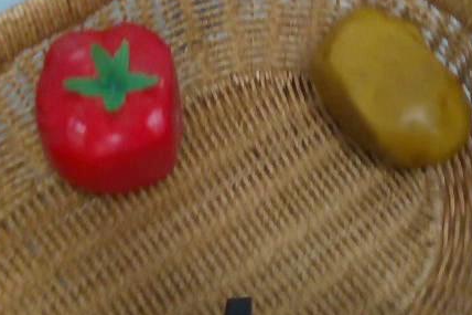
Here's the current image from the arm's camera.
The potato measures 2.5 inches across.
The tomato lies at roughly 12.0 inches from the camera.
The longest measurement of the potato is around 3.5 inches.
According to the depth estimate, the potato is 12.9 inches from the camera.
